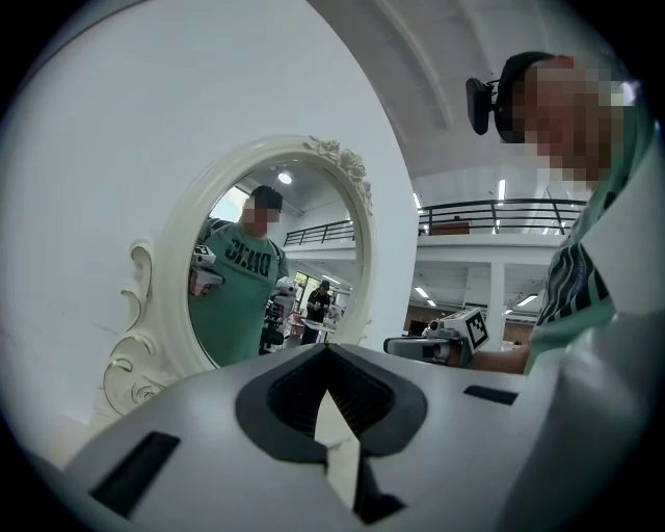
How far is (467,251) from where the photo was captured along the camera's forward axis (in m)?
2.262

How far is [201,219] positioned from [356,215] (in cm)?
40.3

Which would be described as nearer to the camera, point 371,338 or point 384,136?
point 371,338

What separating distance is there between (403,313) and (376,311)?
0.422 metres

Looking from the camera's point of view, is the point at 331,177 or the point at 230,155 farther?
the point at 331,177

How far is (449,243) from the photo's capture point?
249.7 centimetres

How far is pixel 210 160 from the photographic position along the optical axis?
183 millimetres

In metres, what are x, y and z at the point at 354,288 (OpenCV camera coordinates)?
(0.075, 0.072, 0.496)

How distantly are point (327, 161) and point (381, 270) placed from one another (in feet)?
1.348

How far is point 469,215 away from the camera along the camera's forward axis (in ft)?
9.250

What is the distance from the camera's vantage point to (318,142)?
0.313 m

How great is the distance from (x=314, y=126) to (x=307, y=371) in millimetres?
483

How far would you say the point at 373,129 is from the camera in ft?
1.851

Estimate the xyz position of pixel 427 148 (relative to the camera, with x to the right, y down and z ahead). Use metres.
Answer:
(2.751, -3.392, 3.454)

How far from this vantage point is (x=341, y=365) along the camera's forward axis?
0.087 meters

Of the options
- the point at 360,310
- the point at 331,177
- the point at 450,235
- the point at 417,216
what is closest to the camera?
the point at 331,177

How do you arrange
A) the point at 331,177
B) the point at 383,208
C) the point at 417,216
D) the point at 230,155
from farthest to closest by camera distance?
1. the point at 417,216
2. the point at 383,208
3. the point at 331,177
4. the point at 230,155

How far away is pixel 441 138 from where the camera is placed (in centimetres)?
306.5

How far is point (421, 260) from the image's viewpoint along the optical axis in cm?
290.0

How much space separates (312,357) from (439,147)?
5.573 metres

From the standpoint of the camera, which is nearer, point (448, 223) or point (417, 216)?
point (417, 216)

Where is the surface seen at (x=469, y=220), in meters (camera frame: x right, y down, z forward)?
(3.038, -1.003, 2.745)

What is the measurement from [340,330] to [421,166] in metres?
5.521
